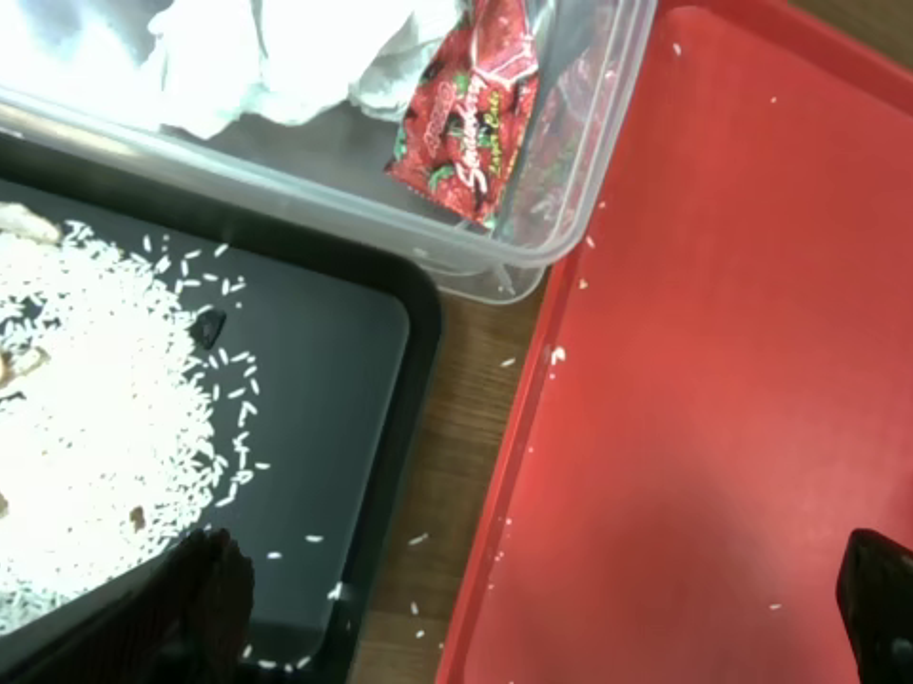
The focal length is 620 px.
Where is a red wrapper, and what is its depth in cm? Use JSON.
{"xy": [474, 97], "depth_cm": 27.2}
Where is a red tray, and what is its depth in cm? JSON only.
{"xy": [786, 316], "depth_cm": 33.5}
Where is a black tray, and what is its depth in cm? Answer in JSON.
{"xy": [339, 320], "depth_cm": 26.7}
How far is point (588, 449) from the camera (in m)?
0.30
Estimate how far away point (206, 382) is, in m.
0.25
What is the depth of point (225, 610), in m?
0.09
